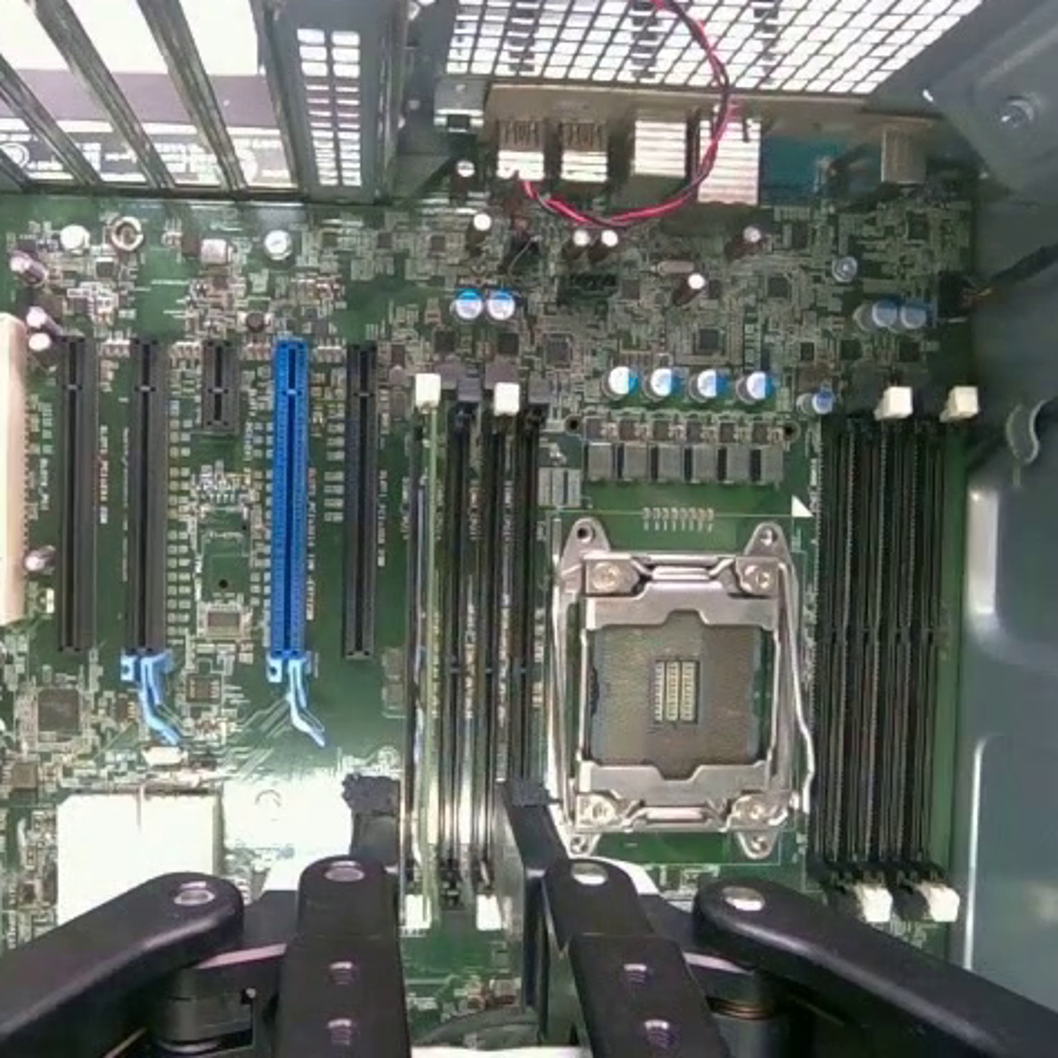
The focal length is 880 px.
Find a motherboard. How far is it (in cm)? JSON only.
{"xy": [320, 522], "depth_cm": 26.1}
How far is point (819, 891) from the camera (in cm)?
27.0
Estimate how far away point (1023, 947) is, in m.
0.25
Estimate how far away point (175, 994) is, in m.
0.09
